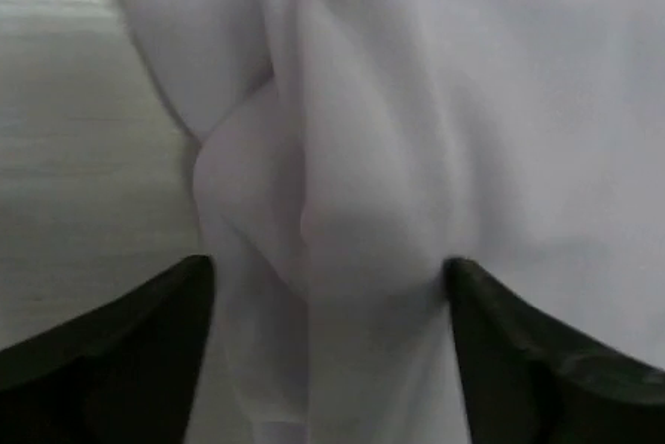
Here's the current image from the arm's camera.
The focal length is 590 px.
Q: How far is the cloth located at (536, 61) displaced sideways from the gripper fingers (millimeters)?
A: right by 52
Q: Guess how far the cloth located at (536, 61) is from the lens. I need it in millimeters. Leave out the unit.
A: 146
